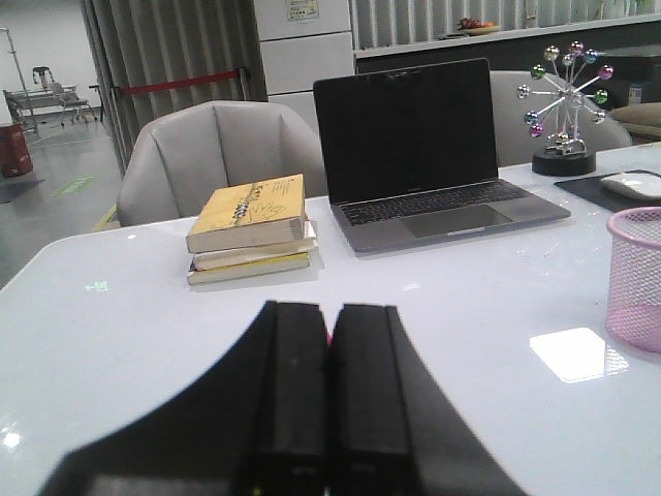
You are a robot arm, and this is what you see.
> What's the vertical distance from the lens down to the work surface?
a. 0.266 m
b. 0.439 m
a. 0.266 m
